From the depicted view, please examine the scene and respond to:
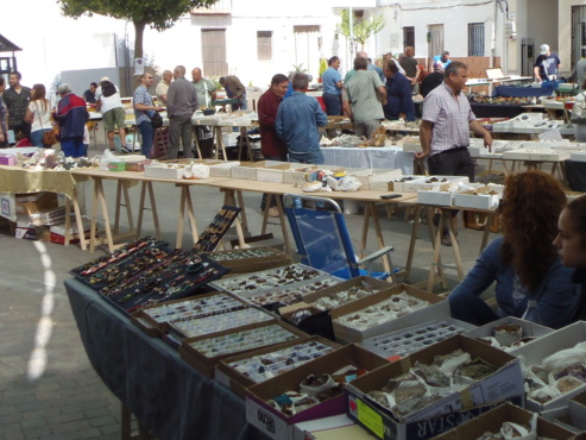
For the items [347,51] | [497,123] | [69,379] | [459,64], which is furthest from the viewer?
[347,51]

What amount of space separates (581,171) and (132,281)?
19.0 feet

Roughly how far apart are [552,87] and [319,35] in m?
18.4

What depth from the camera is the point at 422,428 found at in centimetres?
227

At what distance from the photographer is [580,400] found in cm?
244

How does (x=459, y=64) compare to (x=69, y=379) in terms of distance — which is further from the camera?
(x=459, y=64)

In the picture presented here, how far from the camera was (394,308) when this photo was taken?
3510 millimetres

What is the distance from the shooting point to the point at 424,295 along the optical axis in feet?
11.8

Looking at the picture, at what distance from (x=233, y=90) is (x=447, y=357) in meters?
16.2

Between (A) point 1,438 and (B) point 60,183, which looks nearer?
(A) point 1,438

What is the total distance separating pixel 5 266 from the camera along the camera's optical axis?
341 inches

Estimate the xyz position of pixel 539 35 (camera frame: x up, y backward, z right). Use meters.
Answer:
(5.49, -27.06, 7.29)

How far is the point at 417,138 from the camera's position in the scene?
11.4 m

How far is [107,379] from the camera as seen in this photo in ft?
13.4

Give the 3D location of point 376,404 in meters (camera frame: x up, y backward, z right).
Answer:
(-0.47, -2.34, 0.21)

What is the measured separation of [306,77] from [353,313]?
20.3ft

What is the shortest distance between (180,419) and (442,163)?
497 centimetres

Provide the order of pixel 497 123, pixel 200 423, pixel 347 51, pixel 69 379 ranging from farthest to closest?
pixel 347 51 → pixel 497 123 → pixel 69 379 → pixel 200 423

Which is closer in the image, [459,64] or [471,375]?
[471,375]

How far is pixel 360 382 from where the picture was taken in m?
2.53

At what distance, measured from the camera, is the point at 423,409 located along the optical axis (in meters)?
2.27

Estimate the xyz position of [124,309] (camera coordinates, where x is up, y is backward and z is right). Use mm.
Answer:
(-390, -3912, -736)

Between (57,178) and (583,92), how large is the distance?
19.6 ft
